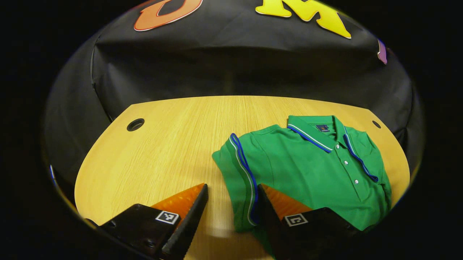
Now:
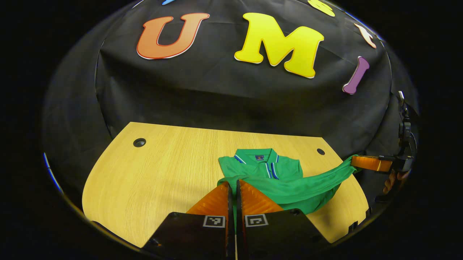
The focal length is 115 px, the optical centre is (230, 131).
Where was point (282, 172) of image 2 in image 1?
[359, 148]
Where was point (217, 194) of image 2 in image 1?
on the gripper
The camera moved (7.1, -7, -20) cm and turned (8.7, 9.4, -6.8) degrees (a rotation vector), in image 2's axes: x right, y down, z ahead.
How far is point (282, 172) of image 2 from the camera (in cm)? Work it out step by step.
Same point in image 1: (359, 148)
Lens distortion: too large to triangulate
Estimated depth ≈ 35.8 cm
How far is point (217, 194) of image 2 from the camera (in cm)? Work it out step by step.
Same point in image 1: it moves with the camera, so can't triangulate
Estimated depth ≈ 11.1 cm
